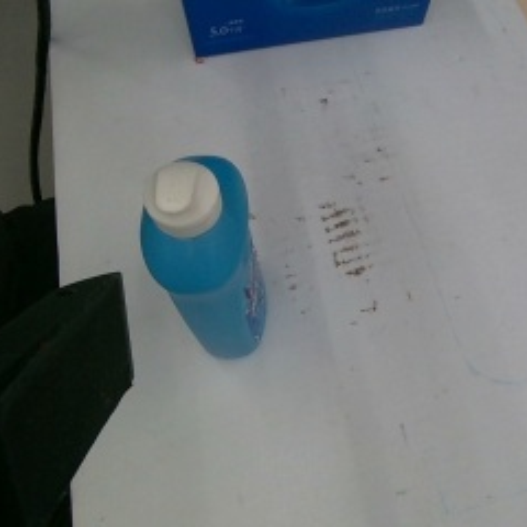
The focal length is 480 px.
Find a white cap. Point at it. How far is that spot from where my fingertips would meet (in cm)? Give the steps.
Where the fingertips would meet: pixel (346, 299), depth ≈ 11.2 cm
White cap: pixel (181, 198), depth ≈ 19.4 cm
Ahead = object depth - fingertip depth = 19.4 - 11.2 = 8.2 cm
Right of the fingertips ≈ -6.1 cm
Down from the fingertips ≈ -3.5 cm
Straight-line distance = sqrt(ahead^2 + right^2 + down^2) = sqrt(8.2^2 + (-6.1)^2 + (-3.5)^2) = 10.8 cm
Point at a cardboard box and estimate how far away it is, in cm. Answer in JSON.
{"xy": [229, 25], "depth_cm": 45.0}
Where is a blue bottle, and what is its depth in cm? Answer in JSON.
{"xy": [198, 249], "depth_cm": 21.6}
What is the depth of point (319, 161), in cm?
43.6
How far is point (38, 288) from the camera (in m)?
0.503
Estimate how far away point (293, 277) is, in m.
0.392
